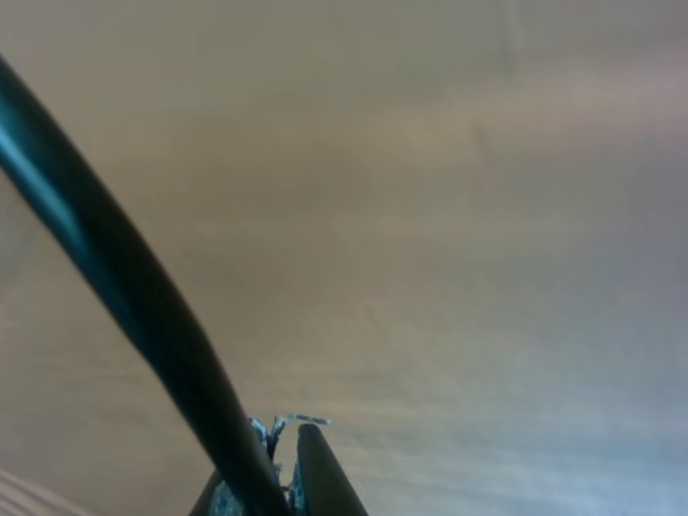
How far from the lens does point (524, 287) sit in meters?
0.281

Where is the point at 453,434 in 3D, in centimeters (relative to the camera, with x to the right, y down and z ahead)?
(5.2, 8.5, 24.9)

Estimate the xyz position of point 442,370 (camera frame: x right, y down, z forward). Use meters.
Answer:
(0.050, 0.059, 0.269)

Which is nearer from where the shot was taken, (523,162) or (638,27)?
(523,162)

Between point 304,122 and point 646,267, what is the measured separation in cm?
27.8

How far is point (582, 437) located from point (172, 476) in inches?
8.52

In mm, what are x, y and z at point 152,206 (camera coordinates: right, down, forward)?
(-175, -47, 446)

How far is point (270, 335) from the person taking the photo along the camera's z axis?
0.319 metres

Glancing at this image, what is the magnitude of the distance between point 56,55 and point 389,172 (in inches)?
16.00

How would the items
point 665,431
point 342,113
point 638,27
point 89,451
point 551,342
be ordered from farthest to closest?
point 342,113 → point 638,27 → point 89,451 → point 551,342 → point 665,431

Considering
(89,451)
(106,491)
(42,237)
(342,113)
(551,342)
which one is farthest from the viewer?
(42,237)

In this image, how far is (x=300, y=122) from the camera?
17.26 inches

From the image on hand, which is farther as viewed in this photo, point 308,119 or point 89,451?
point 308,119

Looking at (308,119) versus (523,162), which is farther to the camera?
(308,119)

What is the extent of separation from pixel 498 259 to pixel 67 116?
0.553 metres

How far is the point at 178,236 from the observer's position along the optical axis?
408 millimetres

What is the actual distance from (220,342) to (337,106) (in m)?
0.224

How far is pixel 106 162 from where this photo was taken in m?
0.523

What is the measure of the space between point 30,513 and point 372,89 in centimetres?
39.8

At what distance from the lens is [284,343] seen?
0.312 meters

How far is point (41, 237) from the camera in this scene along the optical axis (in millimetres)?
484

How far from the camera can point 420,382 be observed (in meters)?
0.269

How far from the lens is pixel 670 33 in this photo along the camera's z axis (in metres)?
0.349
